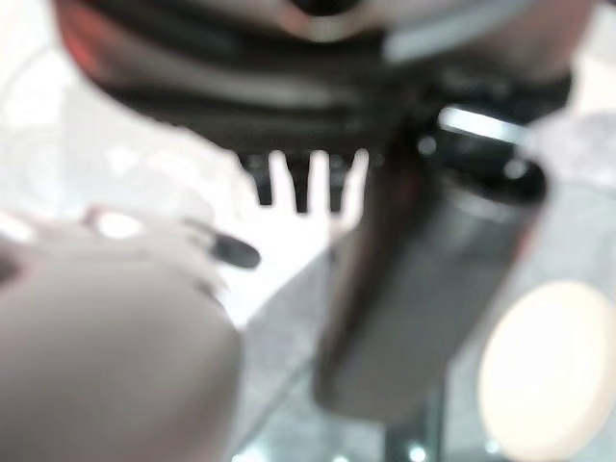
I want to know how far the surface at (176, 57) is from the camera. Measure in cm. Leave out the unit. 4.5
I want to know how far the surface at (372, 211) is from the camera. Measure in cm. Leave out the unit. 7.5
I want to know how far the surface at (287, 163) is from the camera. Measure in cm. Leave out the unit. 9.9
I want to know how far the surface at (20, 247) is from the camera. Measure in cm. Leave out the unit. 13.8
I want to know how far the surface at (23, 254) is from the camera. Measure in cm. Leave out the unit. 13.4
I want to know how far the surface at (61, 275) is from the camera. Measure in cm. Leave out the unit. 13.5
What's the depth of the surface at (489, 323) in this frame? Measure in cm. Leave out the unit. 27.0
